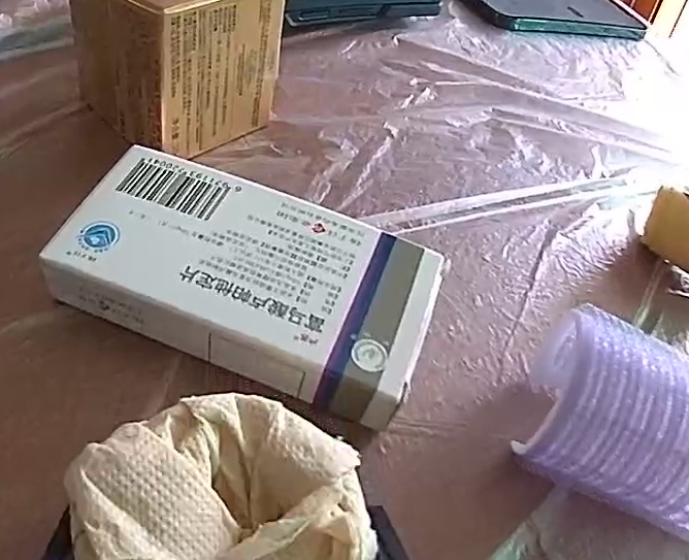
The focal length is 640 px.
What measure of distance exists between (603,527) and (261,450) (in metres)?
0.097

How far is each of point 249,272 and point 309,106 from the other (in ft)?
0.331

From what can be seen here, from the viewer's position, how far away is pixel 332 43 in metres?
0.265

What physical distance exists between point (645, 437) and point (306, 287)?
0.288 feet

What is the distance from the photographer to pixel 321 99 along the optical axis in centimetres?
23.4

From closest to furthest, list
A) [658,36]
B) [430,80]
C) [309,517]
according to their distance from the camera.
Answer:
[309,517] < [430,80] < [658,36]

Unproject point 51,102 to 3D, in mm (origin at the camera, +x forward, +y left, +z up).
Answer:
(206, 102, 68)

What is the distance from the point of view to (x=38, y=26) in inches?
9.41

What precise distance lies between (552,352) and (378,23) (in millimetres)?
186

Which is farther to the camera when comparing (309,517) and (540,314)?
(540,314)

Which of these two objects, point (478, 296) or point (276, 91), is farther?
point (276, 91)

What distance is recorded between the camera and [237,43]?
0.180 meters

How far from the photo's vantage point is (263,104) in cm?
20.8

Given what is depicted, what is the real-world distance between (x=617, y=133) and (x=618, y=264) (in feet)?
0.309

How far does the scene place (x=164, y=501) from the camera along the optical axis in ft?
0.313

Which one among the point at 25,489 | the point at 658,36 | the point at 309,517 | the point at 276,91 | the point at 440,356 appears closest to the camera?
the point at 309,517

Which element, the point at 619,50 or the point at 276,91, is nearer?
the point at 276,91

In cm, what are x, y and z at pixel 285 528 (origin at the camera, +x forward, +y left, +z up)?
(9.7, 0.9, -4.0)

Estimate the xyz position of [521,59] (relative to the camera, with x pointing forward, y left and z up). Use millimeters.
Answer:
(299, -92, 112)

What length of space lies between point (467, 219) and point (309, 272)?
0.074 metres

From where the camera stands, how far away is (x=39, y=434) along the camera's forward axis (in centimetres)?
12.9

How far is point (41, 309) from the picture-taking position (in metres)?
0.151

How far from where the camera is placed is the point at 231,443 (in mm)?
108
